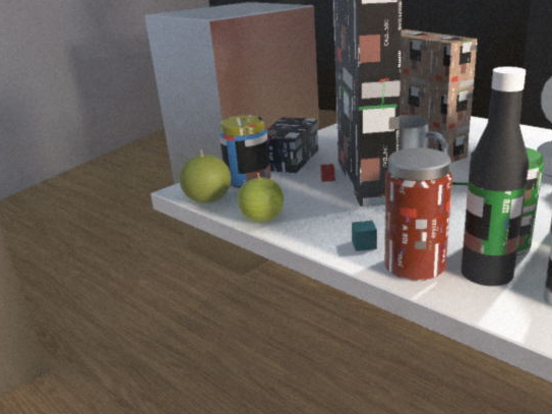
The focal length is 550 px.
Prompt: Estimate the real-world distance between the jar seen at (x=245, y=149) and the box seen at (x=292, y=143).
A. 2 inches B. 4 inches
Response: B. 4 inches

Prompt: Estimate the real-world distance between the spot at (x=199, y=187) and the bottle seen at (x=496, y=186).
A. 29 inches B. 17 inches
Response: B. 17 inches

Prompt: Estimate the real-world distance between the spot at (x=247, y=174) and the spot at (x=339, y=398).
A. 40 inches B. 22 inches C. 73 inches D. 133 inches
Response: A. 40 inches

